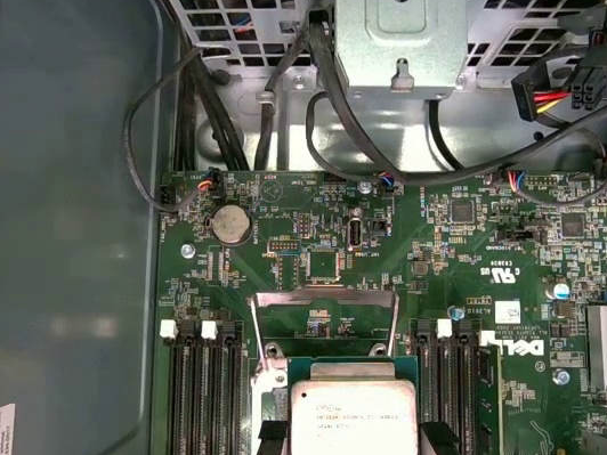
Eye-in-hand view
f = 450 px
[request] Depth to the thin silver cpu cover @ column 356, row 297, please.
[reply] 23.5 cm
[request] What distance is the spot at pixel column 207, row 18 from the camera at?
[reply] 21.8 cm
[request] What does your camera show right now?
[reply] I see the inside of a computer with a green Dell motherboard, black cables, long black slots and a square silver processor between my dark gripper fingers.
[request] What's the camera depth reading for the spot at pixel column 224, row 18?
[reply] 21.7 cm
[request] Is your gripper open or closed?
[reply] Open, with the fingers apart
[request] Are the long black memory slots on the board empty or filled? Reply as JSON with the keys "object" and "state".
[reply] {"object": "memory slots", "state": "empty"}
